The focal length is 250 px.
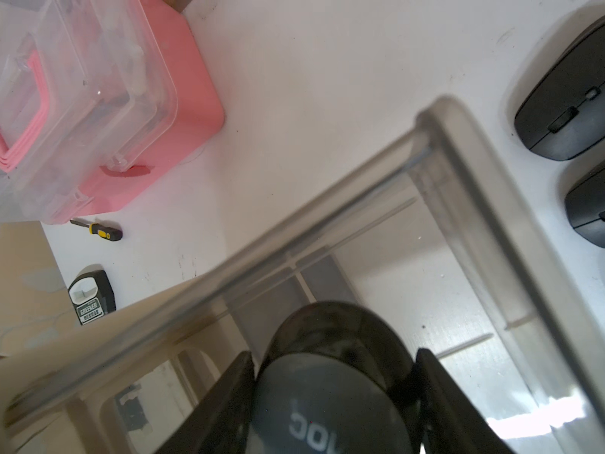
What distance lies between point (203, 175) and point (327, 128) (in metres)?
0.17

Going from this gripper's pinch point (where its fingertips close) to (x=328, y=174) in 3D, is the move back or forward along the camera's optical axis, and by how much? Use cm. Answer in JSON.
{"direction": "forward", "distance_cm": 16.6}

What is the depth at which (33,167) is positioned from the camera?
0.26 metres

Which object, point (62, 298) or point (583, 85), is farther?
point (62, 298)

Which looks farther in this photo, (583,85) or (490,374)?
(490,374)

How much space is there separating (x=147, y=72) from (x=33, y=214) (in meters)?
0.21

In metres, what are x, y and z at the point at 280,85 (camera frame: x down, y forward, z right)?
(-0.140, 0.271, -0.022)

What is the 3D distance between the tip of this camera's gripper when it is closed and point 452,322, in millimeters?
189

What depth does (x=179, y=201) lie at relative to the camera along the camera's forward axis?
13.94 inches

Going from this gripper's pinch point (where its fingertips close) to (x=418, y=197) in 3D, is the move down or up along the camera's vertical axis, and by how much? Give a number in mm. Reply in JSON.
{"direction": "up", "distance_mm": 75}

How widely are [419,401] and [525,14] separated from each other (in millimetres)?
261

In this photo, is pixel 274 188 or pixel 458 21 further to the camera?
pixel 274 188

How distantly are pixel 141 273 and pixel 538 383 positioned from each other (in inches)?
19.37

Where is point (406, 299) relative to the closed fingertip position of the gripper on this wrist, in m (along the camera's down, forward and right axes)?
(0.017, 0.148, 0.093)

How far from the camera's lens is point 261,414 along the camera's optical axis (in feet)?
0.28

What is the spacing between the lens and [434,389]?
7.7 centimetres

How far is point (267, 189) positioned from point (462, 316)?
23.2cm

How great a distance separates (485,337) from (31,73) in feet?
1.50

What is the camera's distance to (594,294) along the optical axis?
0.18 meters

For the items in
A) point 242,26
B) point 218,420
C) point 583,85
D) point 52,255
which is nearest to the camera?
point 218,420

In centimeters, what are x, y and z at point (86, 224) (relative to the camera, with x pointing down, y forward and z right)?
(-0.5, 44.8, -34.5)

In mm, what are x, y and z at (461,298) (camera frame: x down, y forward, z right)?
(61, 221, 147)

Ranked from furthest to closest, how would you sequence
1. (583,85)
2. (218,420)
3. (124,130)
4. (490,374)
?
(124,130)
(490,374)
(583,85)
(218,420)

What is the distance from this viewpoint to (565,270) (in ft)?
0.60

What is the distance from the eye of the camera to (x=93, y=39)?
22.5 centimetres

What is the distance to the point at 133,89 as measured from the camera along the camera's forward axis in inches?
9.00

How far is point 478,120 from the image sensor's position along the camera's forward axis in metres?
0.20
